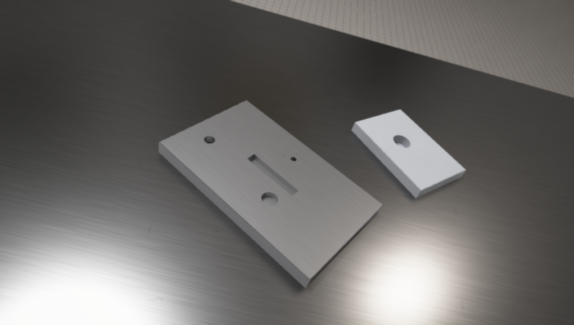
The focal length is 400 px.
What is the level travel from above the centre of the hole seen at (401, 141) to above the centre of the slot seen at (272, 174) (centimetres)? Around 13.1 centimetres.
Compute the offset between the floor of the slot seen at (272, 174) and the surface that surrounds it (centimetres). Around 0.5 centimetres.
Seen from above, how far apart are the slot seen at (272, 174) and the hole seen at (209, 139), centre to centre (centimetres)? Around 5.5 centimetres.
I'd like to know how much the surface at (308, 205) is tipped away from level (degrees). Around 0°.
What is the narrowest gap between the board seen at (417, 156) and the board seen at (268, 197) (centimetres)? Around 4.2 centimetres.
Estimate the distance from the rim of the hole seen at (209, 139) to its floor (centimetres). Around 0.6 centimetres.
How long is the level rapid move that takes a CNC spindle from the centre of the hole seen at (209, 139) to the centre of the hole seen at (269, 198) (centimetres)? Around 6.8 centimetres.
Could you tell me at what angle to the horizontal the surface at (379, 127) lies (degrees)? Around 0°.
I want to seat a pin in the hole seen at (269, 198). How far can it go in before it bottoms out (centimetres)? Around 0.5 centimetres.
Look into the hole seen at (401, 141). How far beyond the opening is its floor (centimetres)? Around 0.9 centimetres.
